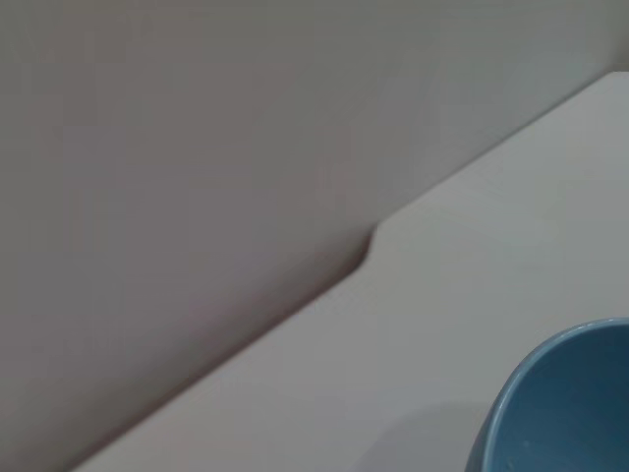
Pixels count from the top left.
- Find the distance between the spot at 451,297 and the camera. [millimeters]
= 398
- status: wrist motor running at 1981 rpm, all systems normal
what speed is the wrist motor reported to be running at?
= the wrist motor is running at 1981 rpm.
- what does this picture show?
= it shows a white surface with a stepped edge against a grey background, and part of a blue bowl or cup in the corner.
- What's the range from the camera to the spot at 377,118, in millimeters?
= 385
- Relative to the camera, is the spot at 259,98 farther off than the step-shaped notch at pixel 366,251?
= no
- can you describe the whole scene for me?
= a plain white surface runs diagonally across the view, with a small step in its edge and a greyish area beyond it. part of a round blue object that looks like a bowl or cup sits in the bottom right corner. the rest of the surface is empty.
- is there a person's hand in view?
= no, there isn't
